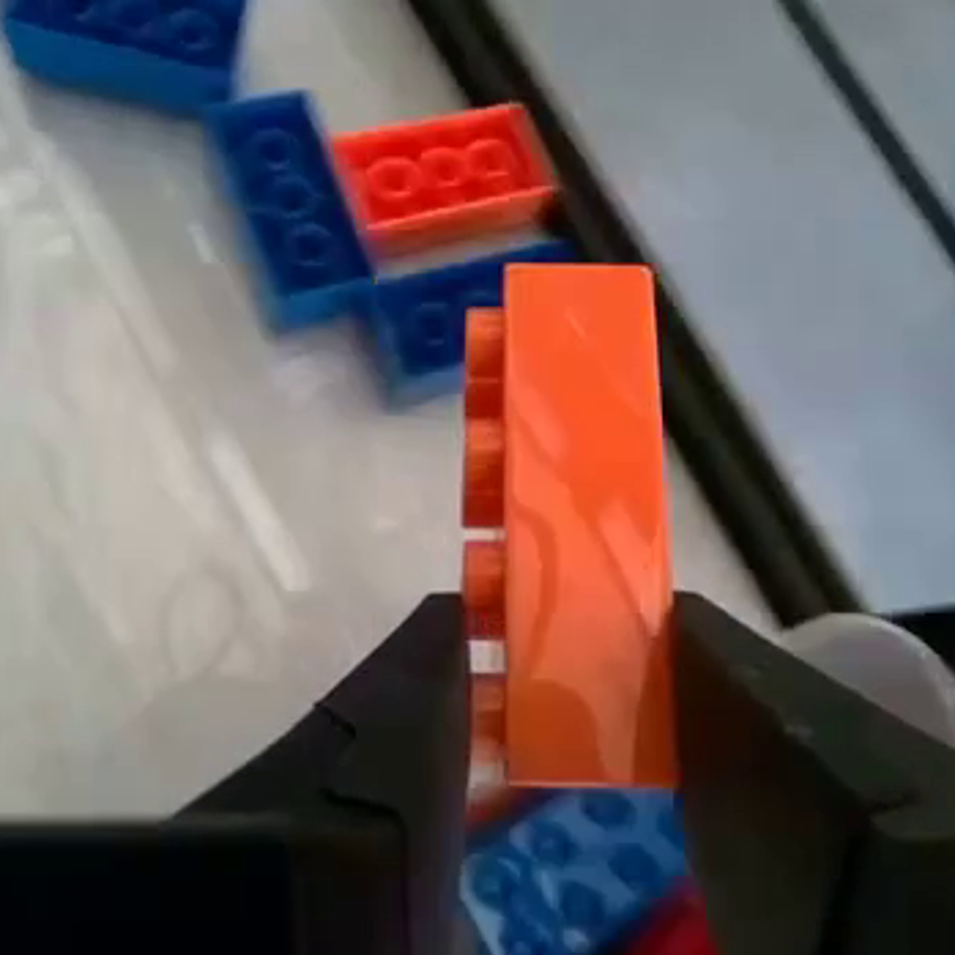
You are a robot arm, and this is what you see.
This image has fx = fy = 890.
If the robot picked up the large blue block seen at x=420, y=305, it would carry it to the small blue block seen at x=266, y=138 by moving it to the left in the frame.
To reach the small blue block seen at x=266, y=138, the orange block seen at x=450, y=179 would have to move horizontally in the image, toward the left.
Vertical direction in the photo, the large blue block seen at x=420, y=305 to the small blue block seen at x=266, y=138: up.
